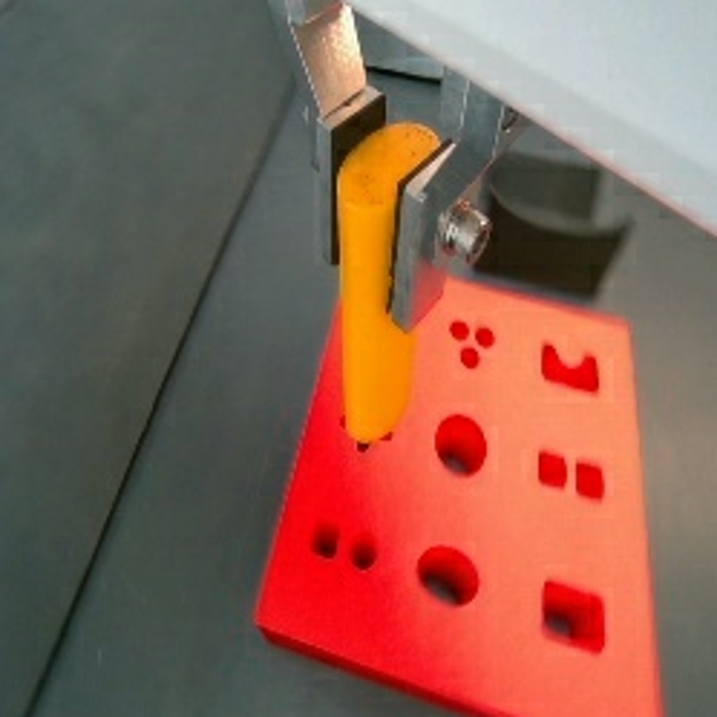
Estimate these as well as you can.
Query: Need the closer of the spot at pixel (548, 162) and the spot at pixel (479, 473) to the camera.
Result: spot at pixel (479, 473)
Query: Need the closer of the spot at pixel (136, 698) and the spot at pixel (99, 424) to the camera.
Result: spot at pixel (136, 698)
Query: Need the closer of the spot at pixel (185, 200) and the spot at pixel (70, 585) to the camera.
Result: spot at pixel (70, 585)
